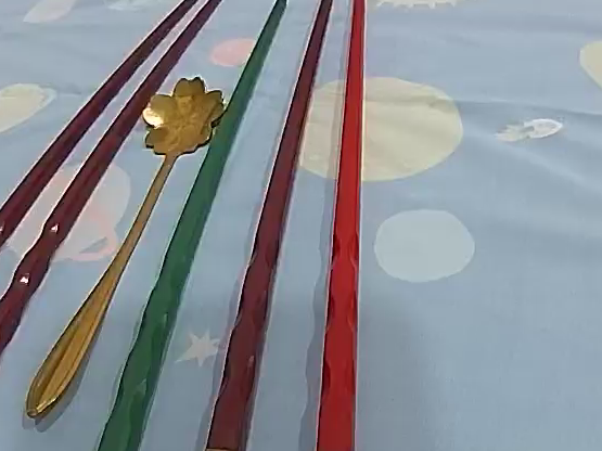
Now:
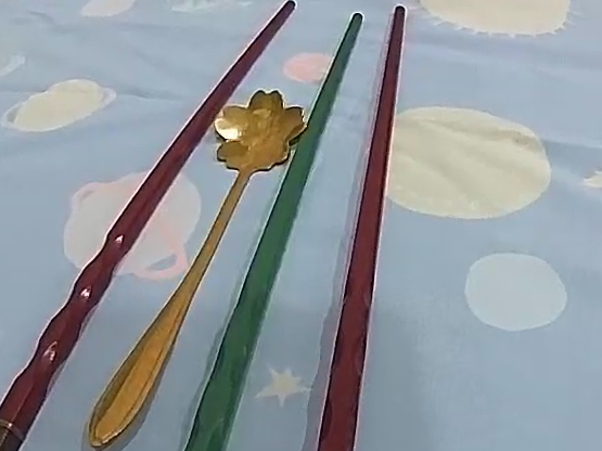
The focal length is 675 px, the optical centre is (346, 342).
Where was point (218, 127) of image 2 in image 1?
[147, 116]
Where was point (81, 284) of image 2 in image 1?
[21, 272]
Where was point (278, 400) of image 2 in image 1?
[197, 362]
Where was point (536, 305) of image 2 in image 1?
[444, 256]
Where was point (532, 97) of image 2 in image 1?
[447, 61]
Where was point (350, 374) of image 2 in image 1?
[262, 333]
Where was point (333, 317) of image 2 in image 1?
[248, 281]
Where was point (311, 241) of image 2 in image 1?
[230, 213]
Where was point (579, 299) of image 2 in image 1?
[487, 248]
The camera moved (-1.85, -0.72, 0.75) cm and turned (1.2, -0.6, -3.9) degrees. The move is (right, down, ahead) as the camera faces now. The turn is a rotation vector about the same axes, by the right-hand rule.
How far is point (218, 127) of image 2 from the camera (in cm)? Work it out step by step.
Same point in image 1: (147, 116)
Lens distortion: too large to triangulate
Depth by eye ≈ 19.7 cm
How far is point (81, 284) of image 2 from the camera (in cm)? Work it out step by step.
Same point in image 1: (21, 272)
Lens distortion: too large to triangulate
Depth by eye ≈ 16.8 cm
